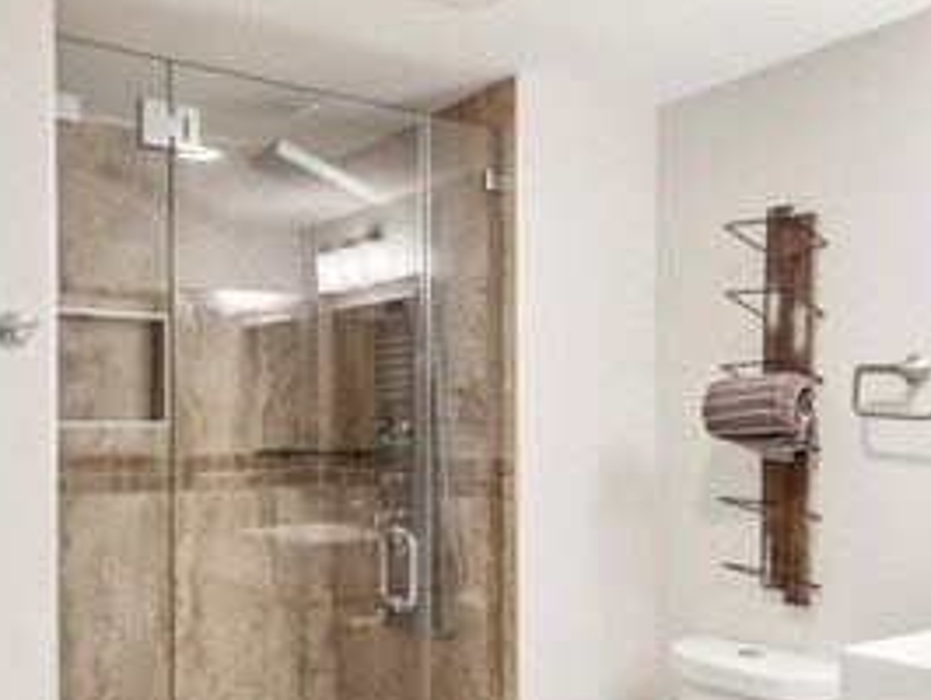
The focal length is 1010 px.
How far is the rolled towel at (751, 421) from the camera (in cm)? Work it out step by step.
Edge pixels: (700, 416), (815, 416)
Real size ≈ 25.5 cm
Apparent size = 815 − 700 = 115 px
Depth = focal length × real size ÷ apparent size = 1010 × 25.5 ÷ 115 = 224.0 cm
